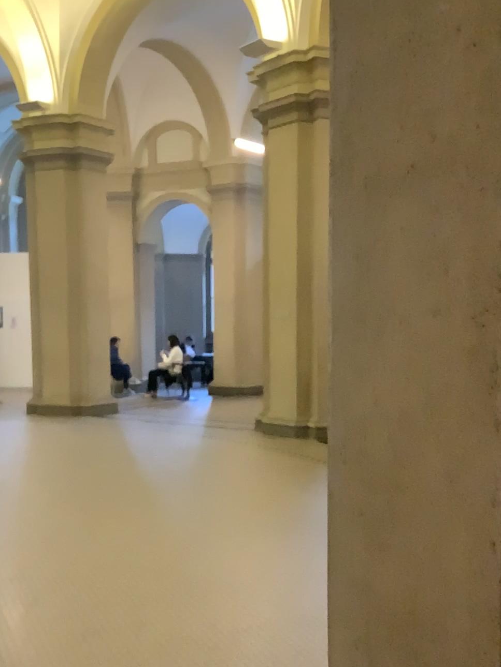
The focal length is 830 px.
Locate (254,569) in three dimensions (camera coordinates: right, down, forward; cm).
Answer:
(3, 141, 490)

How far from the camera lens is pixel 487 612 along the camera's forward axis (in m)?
1.28

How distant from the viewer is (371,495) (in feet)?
5.16

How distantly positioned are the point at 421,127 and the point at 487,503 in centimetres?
63

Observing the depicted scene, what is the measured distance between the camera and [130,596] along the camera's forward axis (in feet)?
14.5

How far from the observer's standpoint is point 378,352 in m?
1.55

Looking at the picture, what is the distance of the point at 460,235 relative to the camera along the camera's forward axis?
134 cm

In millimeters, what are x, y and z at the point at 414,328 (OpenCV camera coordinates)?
(281, -7, 1451)

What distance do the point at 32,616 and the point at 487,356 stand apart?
3476mm

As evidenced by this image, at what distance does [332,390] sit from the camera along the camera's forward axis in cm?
171

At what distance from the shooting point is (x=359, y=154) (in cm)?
162

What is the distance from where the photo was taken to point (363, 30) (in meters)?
1.61

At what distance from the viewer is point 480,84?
4.24 ft

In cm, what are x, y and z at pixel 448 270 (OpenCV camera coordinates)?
(32, -10, 136)
